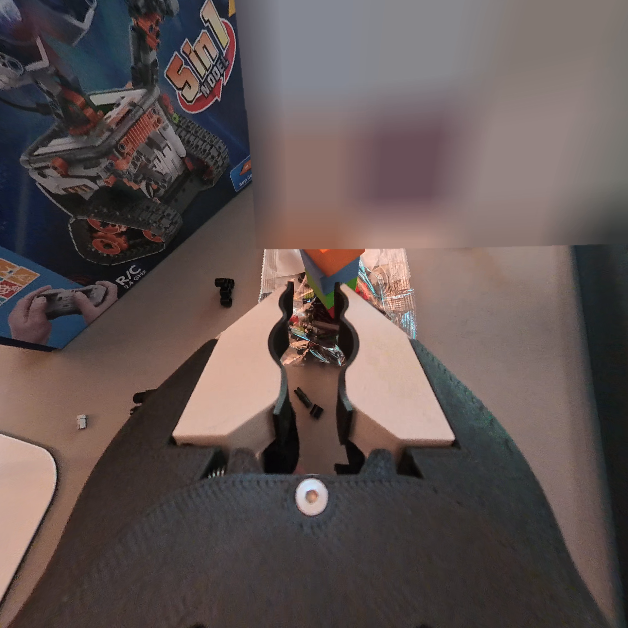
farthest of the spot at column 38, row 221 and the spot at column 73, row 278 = The spot at column 73, row 278.
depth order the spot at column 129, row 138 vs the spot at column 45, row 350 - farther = The spot at column 45, row 350.
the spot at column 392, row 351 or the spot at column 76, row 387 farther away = The spot at column 76, row 387.
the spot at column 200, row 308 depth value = 9.3 inches.
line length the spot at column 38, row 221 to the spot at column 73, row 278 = 2.0 inches.
